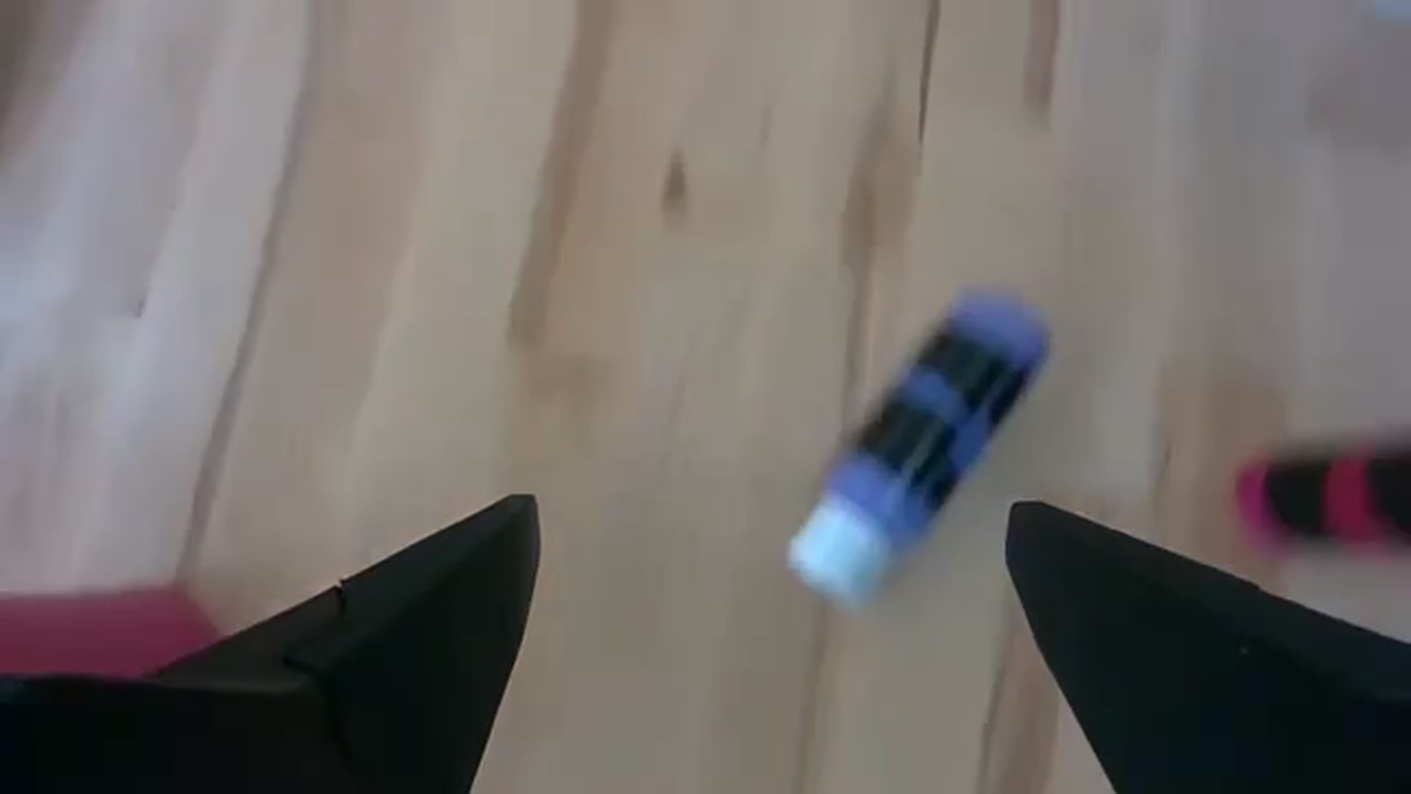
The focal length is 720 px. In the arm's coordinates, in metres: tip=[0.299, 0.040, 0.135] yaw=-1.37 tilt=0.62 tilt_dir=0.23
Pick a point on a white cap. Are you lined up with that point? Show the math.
White cap: at (841, 552)
Going straight down, the gripper lands at: (754, 569)
Error right in the picture ≈ 0.023 m
Error up in the picture ≈ 0.003 m
Picture right, in the arm's axes = (cos(yaw), sin(yaw)) = (cos(-1.37), sin(-1.37)) = (0.199, -0.980)
Picture up, in the arm's axes = (-sin(yaw), cos(yaw)) = (0.980, 0.199)
Move = error right * picture right + error up * picture up = 0.023 * (0.199, -0.980) + 0.003 * (0.980, 0.199) = (0.008, -0.022) m
Target = tip + move = (0.299, 0.040) + (0.008, -0.022) = (0.307, 0.018) m
Length of the move = sqrt(0.008^2 + (-0.022)^2) = 0.023 m
Lined up (within 0.02 m)? 0.023 >= 0.02, so no
